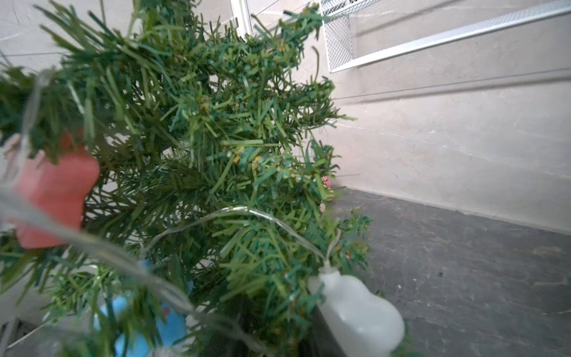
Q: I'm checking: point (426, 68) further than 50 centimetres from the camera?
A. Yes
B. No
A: B.
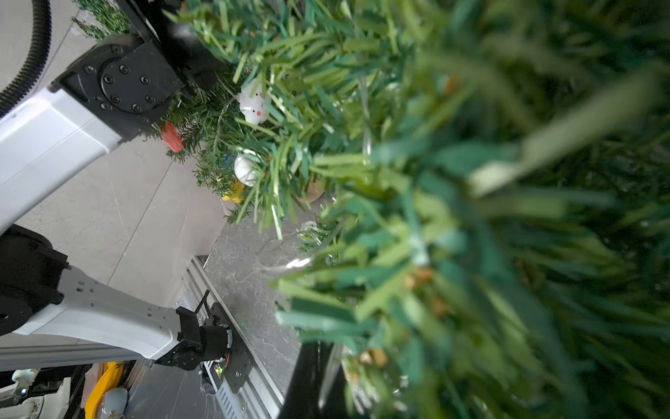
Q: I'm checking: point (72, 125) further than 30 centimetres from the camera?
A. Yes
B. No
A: B.
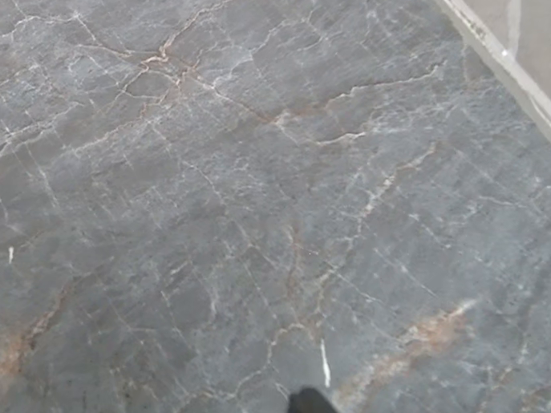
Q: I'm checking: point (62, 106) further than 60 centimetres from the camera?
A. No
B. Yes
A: A.
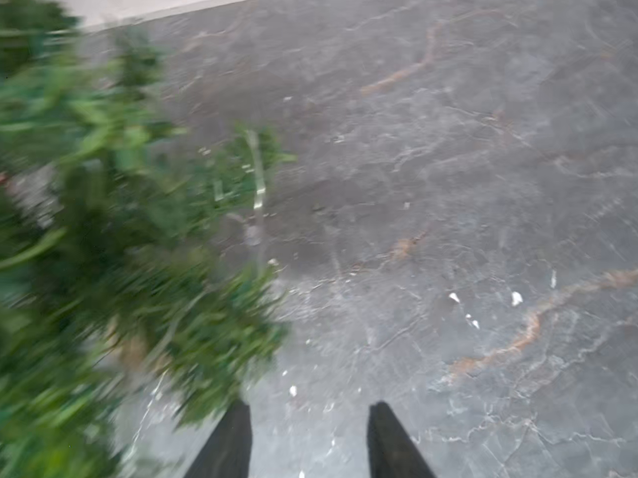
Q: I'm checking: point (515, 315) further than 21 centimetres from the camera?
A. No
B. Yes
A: B.
